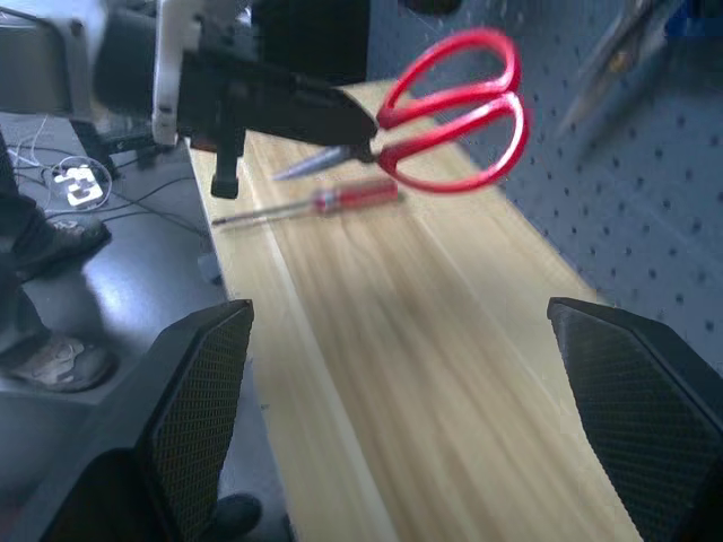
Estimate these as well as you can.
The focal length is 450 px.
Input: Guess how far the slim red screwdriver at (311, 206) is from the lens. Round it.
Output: About 0.45 m
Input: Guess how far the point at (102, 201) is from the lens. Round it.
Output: About 1.33 m
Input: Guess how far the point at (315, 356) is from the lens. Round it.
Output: About 0.35 m
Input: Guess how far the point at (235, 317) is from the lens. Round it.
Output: About 0.09 m
